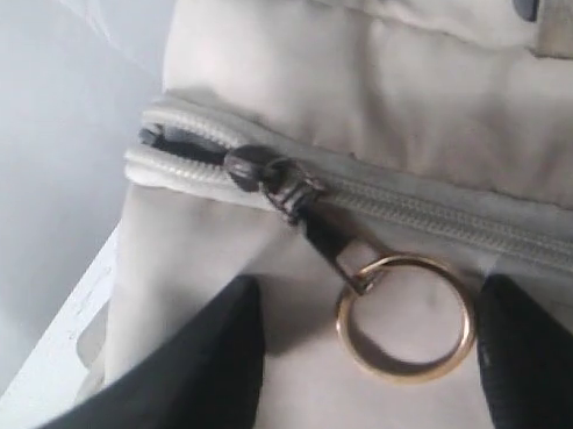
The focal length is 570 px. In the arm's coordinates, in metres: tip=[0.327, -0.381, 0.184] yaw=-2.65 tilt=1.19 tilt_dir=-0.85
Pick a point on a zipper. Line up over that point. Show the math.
Zipper: pixel (215, 133)
Going straight down, the gripper lands at: (370, 317)
Gap right in the picture ≈ -0.014 m
Gap up in the picture ≈ 0.026 m
Picture right, in the arm's axes = (cos(yaw), sin(yaw)) = (cos(-2.65), sin(-2.65)) = (-0.882, -0.472)
Picture up, in the arm's axes = (-sin(yaw), cos(yaw)) = (0.472, -0.882)
Move = gap right × picture right + gap up × picture up = -0.014 × (-0.882, -0.472) + 0.026 × (0.472, -0.882) = (0.025, -0.016) m
New position = tip + move = (0.327, -0.381) + (0.025, -0.016) = (0.352, -0.397) m
Length of the move = √(0.025² + (-0.016)²) = 0.030 m
Lined up before moving (within 0.02 m)? 0.030 ≥ 0.02, so no
